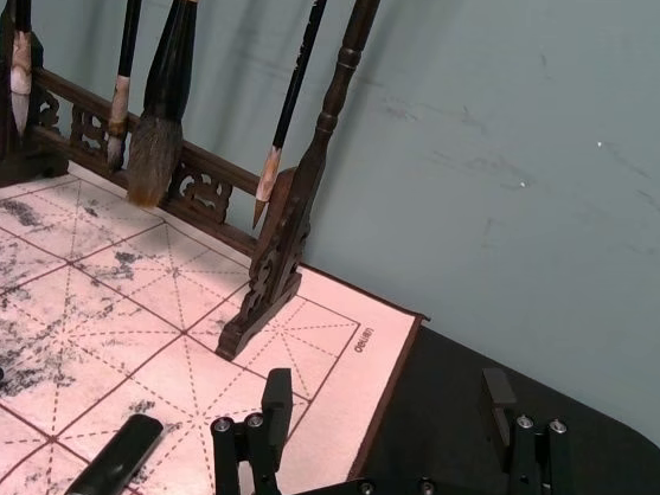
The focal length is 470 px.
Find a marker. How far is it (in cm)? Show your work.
Position in the image: (108, 473)
Opposite edges: (92, 462), (125, 487)
Apparent size = √((125 - 92)² + (487 - 462)²) = 41 px
Real size ≈ 1.9 cm
Depth = focal length · real size / apparent size = 470 · 1.9 / 41 = 21.8 cm
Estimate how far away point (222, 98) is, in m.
0.420
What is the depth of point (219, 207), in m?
0.333
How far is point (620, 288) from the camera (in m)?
0.380
